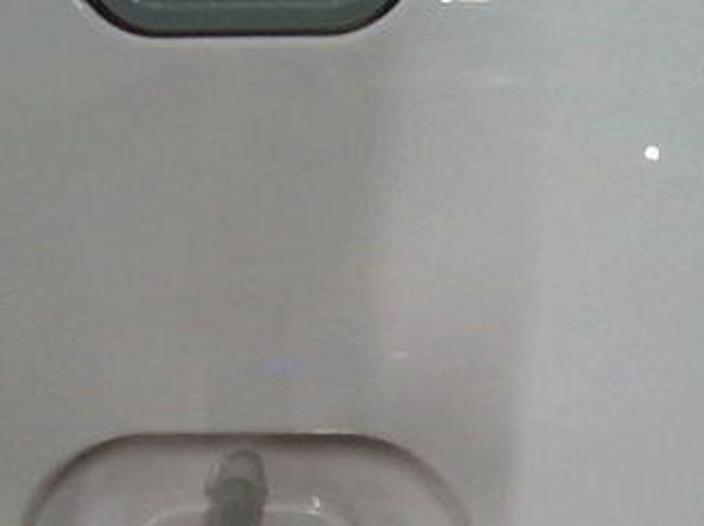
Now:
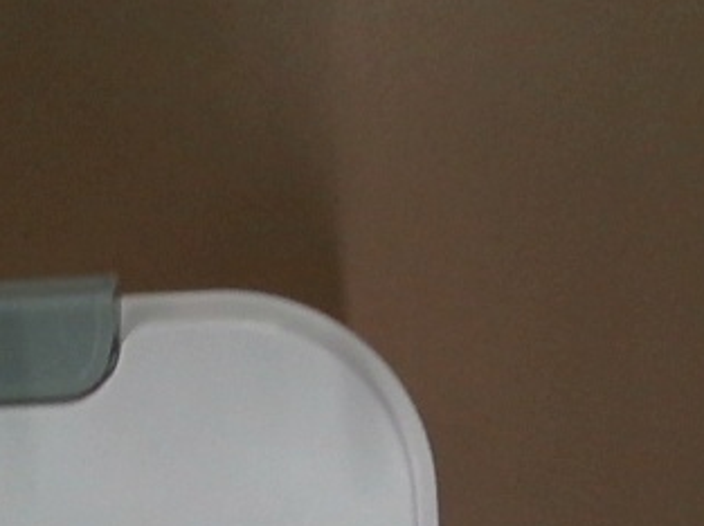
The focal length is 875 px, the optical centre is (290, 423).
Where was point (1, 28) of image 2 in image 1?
out of view
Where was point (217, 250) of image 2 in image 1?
hidden
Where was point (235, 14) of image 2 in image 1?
out of view
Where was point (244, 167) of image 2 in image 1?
out of view
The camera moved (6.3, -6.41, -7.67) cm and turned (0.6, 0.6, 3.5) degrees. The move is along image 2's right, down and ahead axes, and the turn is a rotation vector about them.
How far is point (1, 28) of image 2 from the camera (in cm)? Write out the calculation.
In image 1: out of view, so can't triangulate
Estimated depth ≈ 37.7 cm
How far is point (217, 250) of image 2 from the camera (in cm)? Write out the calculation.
In image 1: hidden, so can't triangulate
Estimated depth ≈ 38.7 cm
